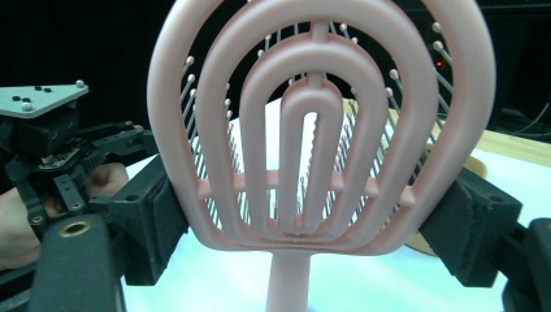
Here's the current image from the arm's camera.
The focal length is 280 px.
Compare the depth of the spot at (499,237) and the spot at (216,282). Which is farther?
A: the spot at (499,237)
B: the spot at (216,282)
B: the spot at (216,282)
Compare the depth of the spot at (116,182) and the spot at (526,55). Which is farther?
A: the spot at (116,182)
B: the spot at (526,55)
B: the spot at (526,55)
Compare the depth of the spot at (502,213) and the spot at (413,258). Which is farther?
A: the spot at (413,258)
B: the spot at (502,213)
A: the spot at (413,258)
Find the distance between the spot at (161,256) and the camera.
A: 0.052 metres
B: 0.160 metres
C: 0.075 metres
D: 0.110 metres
C: 0.075 metres
